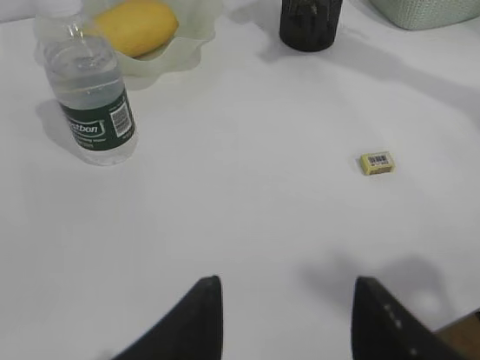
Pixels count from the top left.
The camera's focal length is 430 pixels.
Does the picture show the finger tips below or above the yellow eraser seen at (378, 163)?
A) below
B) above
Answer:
A)
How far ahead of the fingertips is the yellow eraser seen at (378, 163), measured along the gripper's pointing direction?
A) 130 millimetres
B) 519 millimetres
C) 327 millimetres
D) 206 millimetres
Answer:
C)
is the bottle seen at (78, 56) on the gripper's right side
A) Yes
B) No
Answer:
B)
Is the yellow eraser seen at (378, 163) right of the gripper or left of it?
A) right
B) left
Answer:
A)
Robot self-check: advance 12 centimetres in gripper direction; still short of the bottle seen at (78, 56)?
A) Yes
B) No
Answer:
A)
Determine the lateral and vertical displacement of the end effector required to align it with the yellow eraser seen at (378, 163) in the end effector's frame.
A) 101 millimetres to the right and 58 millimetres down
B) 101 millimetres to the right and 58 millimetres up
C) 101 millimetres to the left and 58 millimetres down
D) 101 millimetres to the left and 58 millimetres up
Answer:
A)
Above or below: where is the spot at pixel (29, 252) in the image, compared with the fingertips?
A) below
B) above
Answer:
B)
